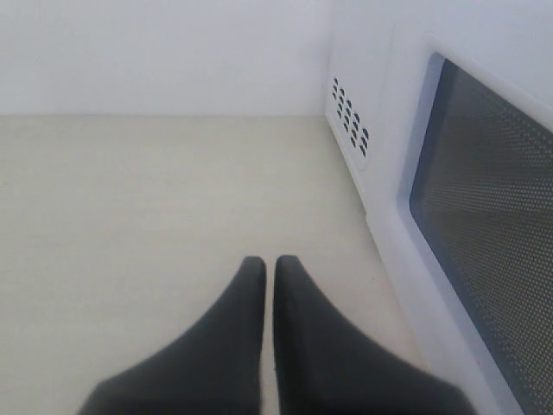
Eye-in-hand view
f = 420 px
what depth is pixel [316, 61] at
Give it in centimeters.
Approx. 61.3 cm.
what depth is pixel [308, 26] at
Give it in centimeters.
Approx. 58.1 cm.
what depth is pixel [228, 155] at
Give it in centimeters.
Approx. 56.6 cm.
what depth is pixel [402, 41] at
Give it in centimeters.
Approx. 33.8 cm.
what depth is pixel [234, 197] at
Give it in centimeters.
Approx. 48.3 cm.
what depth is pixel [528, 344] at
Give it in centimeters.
Approx. 20.5 cm.
